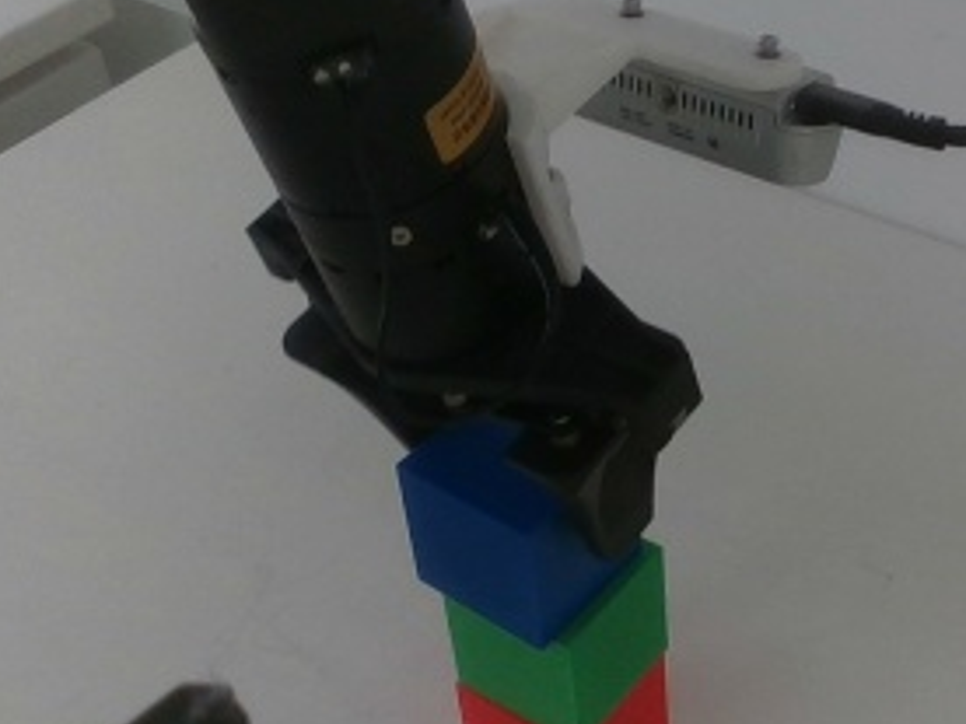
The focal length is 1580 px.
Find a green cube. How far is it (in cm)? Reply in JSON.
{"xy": [561, 683], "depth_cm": 48.0}
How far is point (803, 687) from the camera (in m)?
0.573
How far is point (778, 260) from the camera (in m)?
0.761
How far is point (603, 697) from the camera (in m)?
0.498
